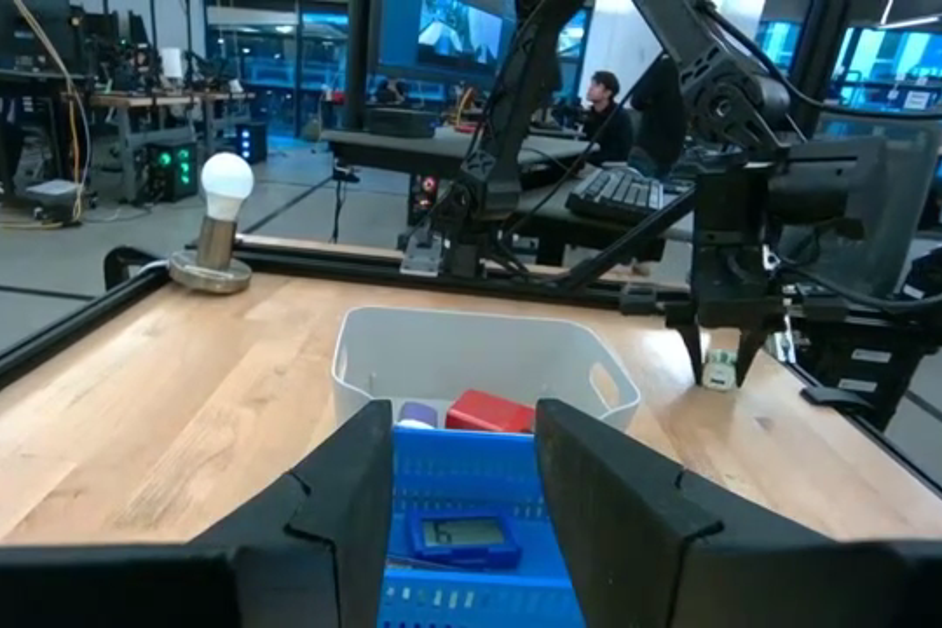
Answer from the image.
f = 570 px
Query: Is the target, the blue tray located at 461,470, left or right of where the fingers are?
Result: Right, I think.
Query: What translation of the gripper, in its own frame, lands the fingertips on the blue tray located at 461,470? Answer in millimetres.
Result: Shift 21 millimetres right, 145 millimetres down and 192 millimetres forward.
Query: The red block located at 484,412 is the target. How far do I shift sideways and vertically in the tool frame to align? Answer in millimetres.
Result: The in-plane displacement from the gripper axis to the red block located at 484,412 amounts to 44 millimetres right and 150 millimetres down.
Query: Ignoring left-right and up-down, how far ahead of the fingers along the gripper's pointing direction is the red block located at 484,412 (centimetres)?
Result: About 27.2 centimetres.
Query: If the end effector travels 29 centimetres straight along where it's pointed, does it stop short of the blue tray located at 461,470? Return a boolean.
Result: False
